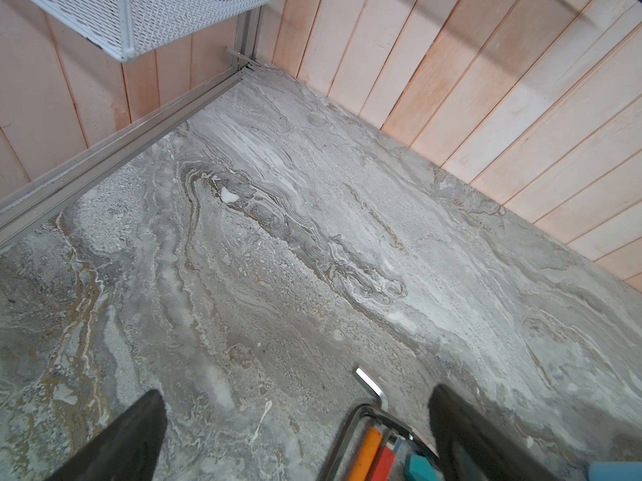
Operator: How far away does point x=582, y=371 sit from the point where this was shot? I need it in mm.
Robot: Approx. 373 mm
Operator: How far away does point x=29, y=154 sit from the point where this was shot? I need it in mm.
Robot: Approx. 247 mm
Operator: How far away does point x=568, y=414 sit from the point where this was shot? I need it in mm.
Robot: Approx. 324 mm
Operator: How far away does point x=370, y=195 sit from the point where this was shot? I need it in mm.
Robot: Approx. 397 mm
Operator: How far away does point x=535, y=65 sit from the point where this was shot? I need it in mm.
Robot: Approx. 431 mm
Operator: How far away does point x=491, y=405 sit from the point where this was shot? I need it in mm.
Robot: Approx. 289 mm
